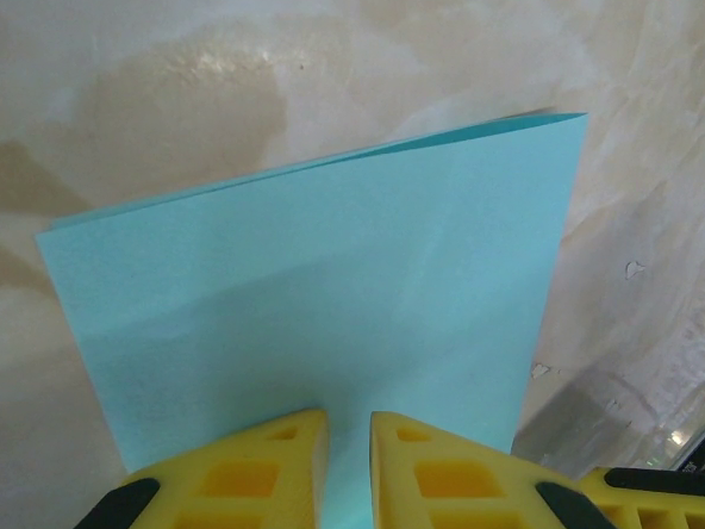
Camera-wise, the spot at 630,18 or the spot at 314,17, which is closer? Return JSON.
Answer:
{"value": "spot at 314,17"}
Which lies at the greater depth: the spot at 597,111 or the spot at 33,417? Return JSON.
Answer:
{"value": "spot at 597,111"}
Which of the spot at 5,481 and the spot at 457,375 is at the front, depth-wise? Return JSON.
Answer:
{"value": "spot at 5,481"}
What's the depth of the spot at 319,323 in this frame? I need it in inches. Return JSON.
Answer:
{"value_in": 3.2}
